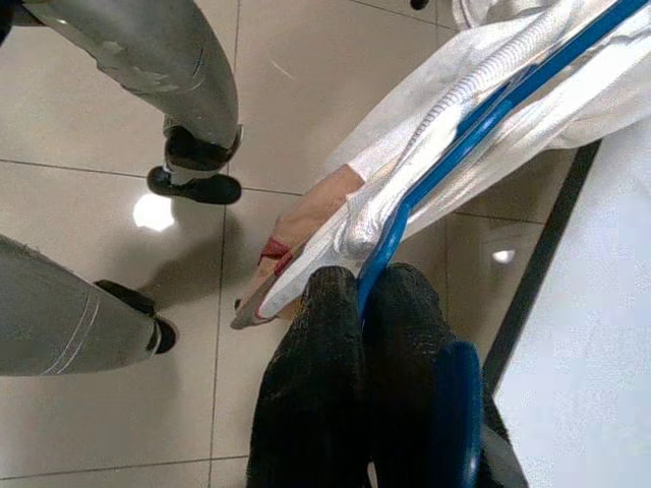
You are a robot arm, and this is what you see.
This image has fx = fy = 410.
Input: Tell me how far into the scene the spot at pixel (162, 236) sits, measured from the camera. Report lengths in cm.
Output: 80.7 centimeters
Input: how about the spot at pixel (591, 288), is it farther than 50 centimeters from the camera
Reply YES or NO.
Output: NO
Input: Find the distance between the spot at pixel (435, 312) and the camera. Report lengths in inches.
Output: 2.9 inches
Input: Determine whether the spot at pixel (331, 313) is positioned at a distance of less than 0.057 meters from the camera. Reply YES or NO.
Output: NO
